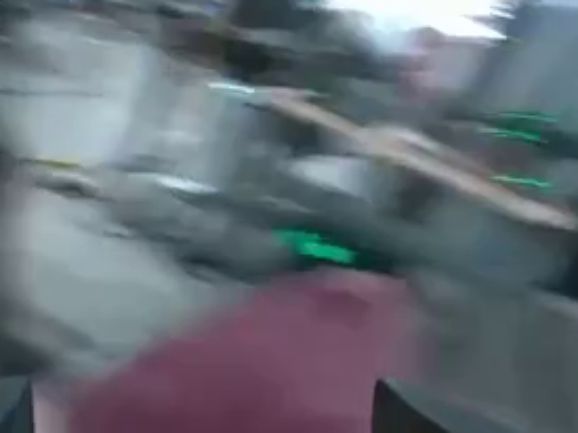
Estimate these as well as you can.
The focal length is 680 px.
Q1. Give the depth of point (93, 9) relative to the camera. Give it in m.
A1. 4.06 metres

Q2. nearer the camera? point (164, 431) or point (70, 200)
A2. Point (164, 431)

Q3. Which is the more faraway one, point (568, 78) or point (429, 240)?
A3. Point (568, 78)

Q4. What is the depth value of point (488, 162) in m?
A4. 3.42 metres

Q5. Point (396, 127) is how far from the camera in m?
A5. 3.26 metres

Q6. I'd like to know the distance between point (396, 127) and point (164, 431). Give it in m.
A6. 3.08 metres

